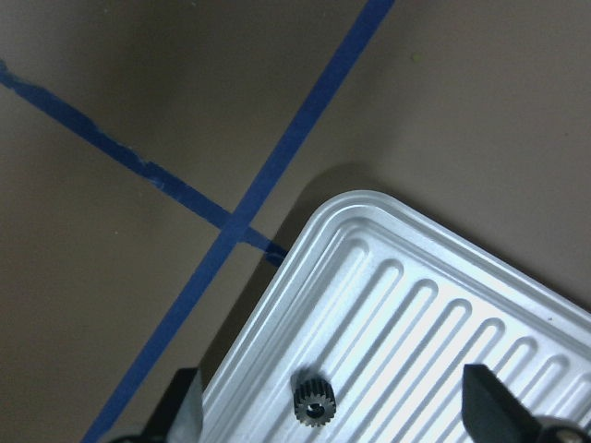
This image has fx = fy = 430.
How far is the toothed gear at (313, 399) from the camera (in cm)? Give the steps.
Actual span ≈ 2.4 cm
Edges: (311, 379), (317, 425)
Span in the image = √((317 − 311)² + (425 − 379)²) = 46 px
Distance = focal length × actual span / span in the image = 430 × 2.4 / 46 = 22.4 cm
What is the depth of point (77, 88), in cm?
20.3
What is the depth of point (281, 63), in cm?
19.7
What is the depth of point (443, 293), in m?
0.22
